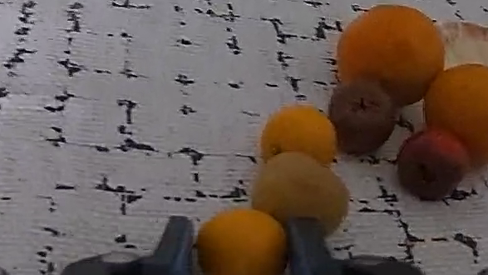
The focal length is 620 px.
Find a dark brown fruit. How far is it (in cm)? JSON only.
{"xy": [364, 113], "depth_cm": 21.3}
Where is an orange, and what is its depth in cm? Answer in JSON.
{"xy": [470, 102], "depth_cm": 20.9}
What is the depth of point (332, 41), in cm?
27.9
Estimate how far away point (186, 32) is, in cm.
25.8
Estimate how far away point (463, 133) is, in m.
0.21
